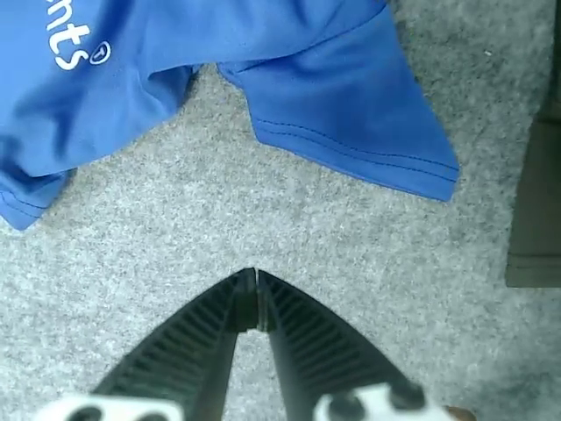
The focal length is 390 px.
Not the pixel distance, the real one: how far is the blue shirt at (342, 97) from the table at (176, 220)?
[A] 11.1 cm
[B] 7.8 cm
A
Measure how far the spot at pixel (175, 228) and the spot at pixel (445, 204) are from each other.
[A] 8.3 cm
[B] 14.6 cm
B
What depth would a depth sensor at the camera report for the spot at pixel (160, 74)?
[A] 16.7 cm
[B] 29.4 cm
A
